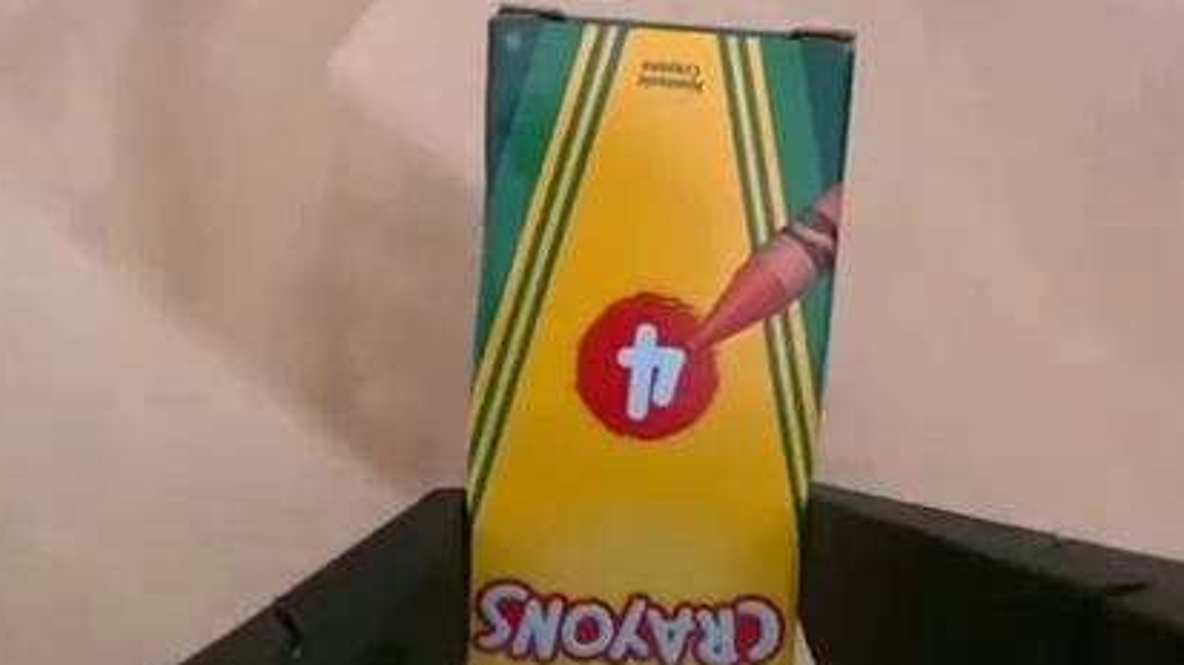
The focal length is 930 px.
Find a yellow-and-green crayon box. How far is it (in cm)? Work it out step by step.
Position in the image: (666, 130)
Endpoints: (471, 449), (809, 467)
Apparent size = √((809 − 471)² + (467 − 449)²) = 338 px
Physical size ≈ 3.4 cm
Depth = focal length × physical size ÷ apparent size = 930 × 3.4 ÷ 338 = 9.4 cm
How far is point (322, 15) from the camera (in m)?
0.157
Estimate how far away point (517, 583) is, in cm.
9.5
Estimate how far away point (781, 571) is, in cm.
9.5
